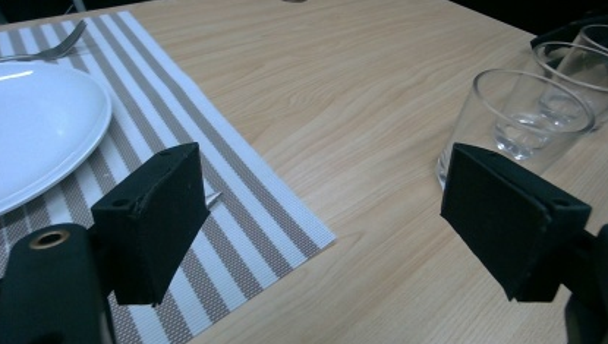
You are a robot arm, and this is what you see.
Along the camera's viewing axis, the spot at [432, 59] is 41.2cm out.
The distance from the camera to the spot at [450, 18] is 51.3cm.
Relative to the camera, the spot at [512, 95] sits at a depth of 24.0cm.
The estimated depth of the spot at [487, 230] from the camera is 8.4cm.
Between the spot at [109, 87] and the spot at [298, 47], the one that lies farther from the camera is the spot at [298, 47].
